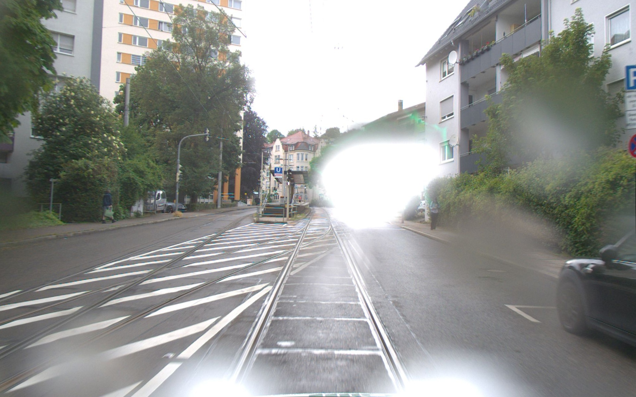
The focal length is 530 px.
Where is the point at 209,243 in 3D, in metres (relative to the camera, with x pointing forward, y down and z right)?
(17.74, 1.53, -3.75)

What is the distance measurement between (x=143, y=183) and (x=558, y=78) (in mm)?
23727

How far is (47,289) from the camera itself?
8.63 metres

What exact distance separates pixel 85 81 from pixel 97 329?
97.4ft

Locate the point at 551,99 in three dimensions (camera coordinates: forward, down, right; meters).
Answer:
(19.73, -3.38, 8.42)

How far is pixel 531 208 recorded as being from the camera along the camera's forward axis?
57.9 feet

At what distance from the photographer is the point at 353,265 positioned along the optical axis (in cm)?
1267

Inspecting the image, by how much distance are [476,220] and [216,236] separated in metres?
11.8

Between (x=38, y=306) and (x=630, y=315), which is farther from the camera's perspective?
(x=38, y=306)

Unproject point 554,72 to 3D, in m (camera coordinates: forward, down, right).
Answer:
(20.88, -4.58, 9.03)

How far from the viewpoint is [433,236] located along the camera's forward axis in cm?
2346

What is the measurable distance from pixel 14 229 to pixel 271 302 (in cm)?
1686

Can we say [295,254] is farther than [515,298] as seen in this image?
Yes

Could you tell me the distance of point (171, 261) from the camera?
41.1 ft

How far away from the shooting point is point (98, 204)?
1104 inches

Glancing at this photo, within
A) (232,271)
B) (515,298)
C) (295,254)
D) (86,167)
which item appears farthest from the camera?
(86,167)

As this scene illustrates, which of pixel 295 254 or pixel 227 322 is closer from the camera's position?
pixel 227 322

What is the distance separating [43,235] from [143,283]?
1205 cm

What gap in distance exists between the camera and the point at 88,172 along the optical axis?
2755cm

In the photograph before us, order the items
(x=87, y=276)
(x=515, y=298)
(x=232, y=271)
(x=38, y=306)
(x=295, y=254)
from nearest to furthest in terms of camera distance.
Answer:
(x=38, y=306) → (x=515, y=298) → (x=87, y=276) → (x=232, y=271) → (x=295, y=254)

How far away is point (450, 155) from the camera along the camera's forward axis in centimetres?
3884

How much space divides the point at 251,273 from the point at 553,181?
30.6 ft

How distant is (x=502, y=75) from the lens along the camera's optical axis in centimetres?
2964
